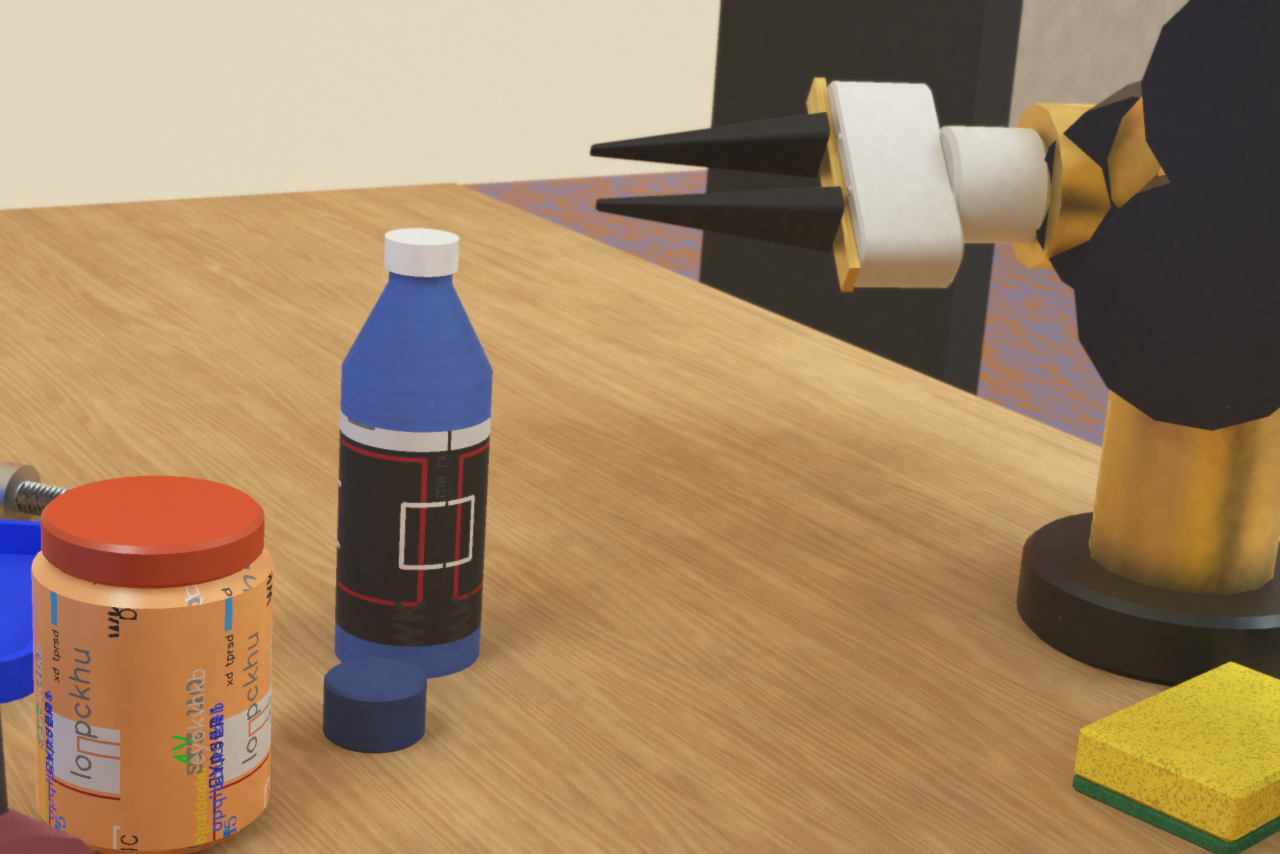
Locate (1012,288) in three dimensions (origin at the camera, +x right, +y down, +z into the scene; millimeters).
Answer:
(880, -327, 5141)

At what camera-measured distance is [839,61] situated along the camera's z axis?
132.59 inches

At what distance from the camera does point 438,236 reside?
88.7 cm

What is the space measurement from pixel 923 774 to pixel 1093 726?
6.9cm

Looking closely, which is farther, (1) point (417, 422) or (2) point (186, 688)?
(1) point (417, 422)

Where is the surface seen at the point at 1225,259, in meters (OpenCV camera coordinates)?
(0.244, -0.070, 0.906)

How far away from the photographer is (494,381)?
1335mm

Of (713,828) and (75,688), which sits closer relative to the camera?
(75,688)

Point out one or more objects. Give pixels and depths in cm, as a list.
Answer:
- bottle (413, 468): 88.1 cm
- cylinder (374, 705): 83.5 cm

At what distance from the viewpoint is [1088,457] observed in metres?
1.266

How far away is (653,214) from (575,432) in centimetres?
21.7

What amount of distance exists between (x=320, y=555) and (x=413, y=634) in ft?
0.488

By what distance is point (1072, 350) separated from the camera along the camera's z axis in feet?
15.184

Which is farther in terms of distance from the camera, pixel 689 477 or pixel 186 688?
pixel 689 477

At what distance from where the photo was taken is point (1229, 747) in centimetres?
83.5

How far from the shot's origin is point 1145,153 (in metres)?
1.014

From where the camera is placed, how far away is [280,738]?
849 mm

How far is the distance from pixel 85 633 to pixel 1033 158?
560mm
